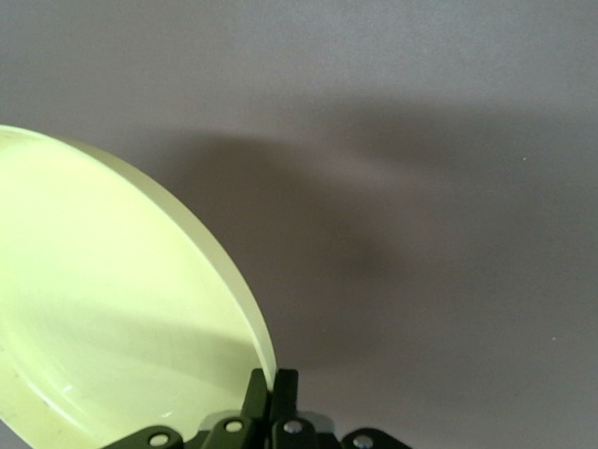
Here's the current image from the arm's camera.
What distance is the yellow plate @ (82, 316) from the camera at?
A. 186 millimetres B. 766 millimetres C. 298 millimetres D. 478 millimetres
A. 186 millimetres
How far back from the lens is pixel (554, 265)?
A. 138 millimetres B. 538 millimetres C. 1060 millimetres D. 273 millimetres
D. 273 millimetres
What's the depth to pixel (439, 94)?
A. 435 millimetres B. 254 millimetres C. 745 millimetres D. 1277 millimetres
B. 254 millimetres
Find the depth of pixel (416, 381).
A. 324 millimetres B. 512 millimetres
A. 324 millimetres
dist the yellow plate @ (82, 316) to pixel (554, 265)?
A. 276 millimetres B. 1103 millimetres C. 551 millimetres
A. 276 millimetres
